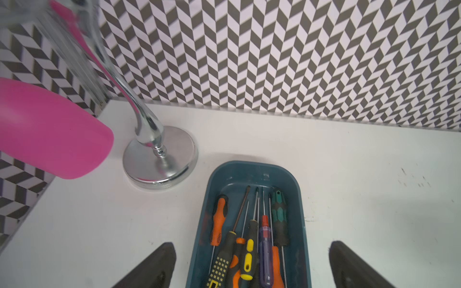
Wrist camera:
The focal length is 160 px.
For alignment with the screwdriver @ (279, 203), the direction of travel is right.
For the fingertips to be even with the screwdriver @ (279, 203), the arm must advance 6.9 inches.
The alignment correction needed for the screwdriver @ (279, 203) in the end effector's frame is 2.8 inches right and 5.3 inches down.
